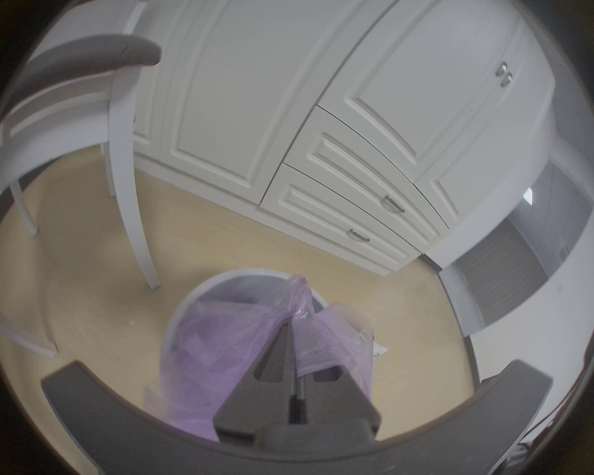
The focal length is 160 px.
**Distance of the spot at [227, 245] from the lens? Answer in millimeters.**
around 484 millimeters

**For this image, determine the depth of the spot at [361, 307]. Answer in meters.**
around 0.616 meters

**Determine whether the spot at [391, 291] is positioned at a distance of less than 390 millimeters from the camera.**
no

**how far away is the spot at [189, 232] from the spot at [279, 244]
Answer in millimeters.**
around 319 millimeters

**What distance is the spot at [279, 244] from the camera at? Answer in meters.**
around 0.609 meters

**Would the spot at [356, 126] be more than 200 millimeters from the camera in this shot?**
yes

